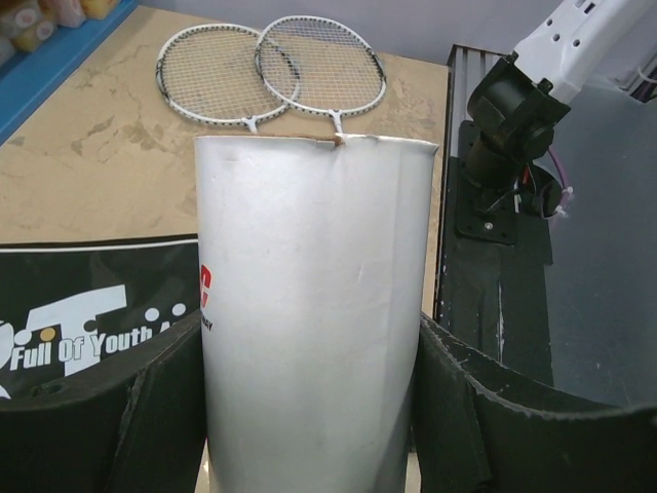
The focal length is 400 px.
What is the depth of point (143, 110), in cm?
53.0
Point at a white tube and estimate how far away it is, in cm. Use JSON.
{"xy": [313, 225], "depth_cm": 8.0}
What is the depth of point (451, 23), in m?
0.65
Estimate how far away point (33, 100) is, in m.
0.51
